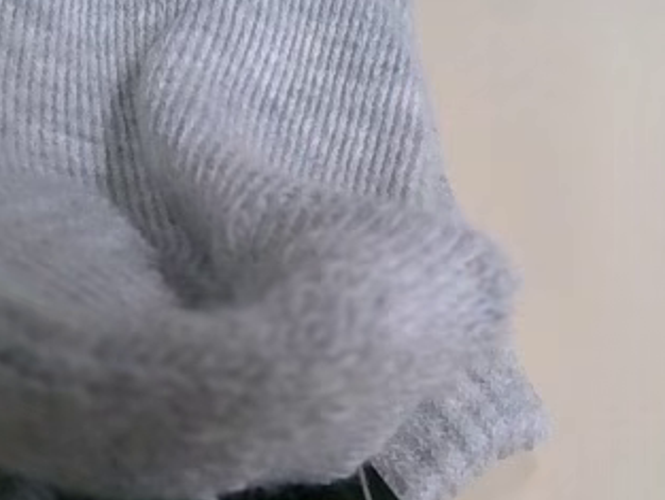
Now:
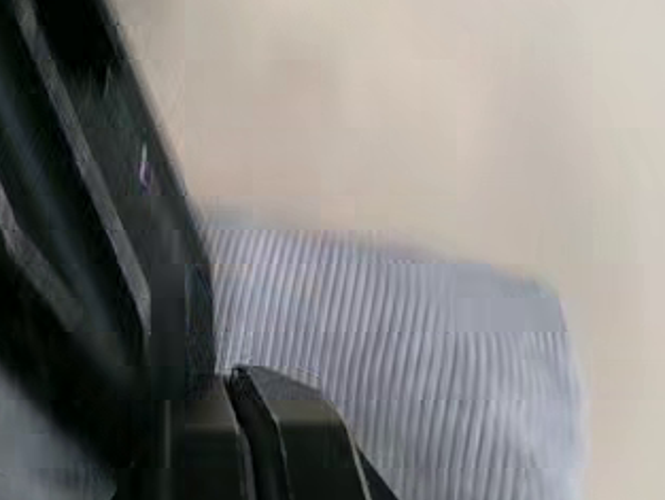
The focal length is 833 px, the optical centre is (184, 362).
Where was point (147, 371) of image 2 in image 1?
moved
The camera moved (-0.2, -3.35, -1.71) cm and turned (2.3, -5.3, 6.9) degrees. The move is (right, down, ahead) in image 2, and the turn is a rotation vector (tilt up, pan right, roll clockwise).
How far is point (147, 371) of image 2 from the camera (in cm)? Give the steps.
In image 1: it moved, so can't triangulate
Depth ≈ 9.4 cm
